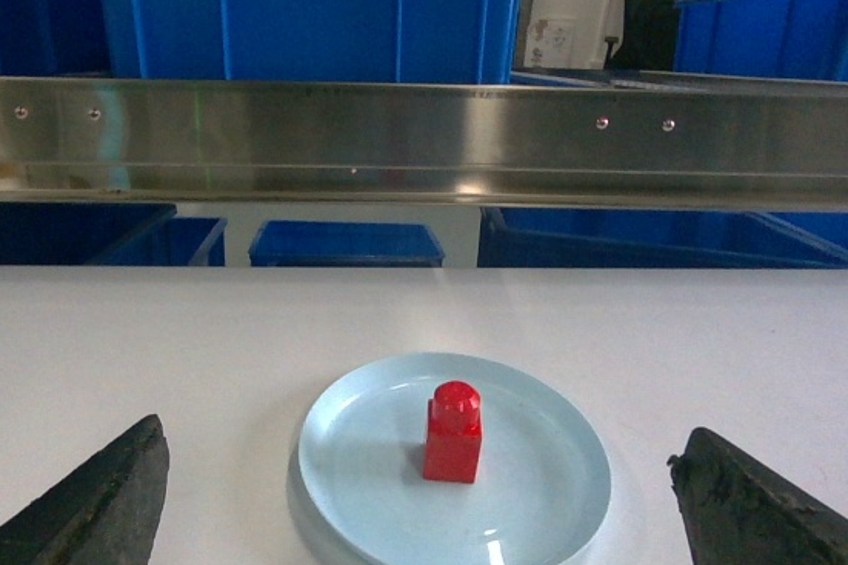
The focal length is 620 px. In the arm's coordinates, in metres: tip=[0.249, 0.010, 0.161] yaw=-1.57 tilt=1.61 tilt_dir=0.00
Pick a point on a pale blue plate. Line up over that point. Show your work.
Pale blue plate: at (540, 528)
Where the gripper would land: below the image
Gap right in the image ≈ 0.088 m
Gap up in the image ≈ 0.159 m
Image right, in the arm's axes = (cos(yaw), sin(yaw)) = (cos(-1.57), sin(-1.57)) = (0.001, -1.000)
Image up, in the arm's axes = (-sin(yaw), cos(yaw)) = (1.000, 0.001)
Move = gap right · image right + gap up · image up = 0.088 · (0.001, -1.000) + 0.159 · (1.000, 0.001) = (0.159, -0.088) m
Goal = tip + move = (0.249, 0.010) + (0.159, -0.088) = (0.408, -0.078) m
Distance to move = √(0.159² + (-0.088)²) = 0.182 m
Lined up to begin with (within 0.02 m)? 0.182 ≥ 0.02, so no
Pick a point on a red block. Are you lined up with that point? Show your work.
Red block: at (454, 436)
Where the gripper would land: below the image
Gap right in the image ≈ 0.041 m
Gap up in the image ≈ 0.191 m
Image right, in the arm's axes = (cos(yaw), sin(yaw)) = (cos(-1.57), sin(-1.57)) = (0.001, -1.000)
Image up, in the arm's axes = (-sin(yaw), cos(yaw)) = (1.000, 0.001)
Move = gap right · image right + gap up · image up = 0.041 · (0.001, -1.000) + 0.191 · (1.000, 0.001) = (0.191, -0.041) m
Goal = tip + move = (0.249, 0.010) + (0.191, -0.041) = (0.440, -0.031) m
Distance to move = √(0.191² + (-0.041)²) = 0.195 m
Lined up (within 0.02 m)? 0.195 ≥ 0.02, so no
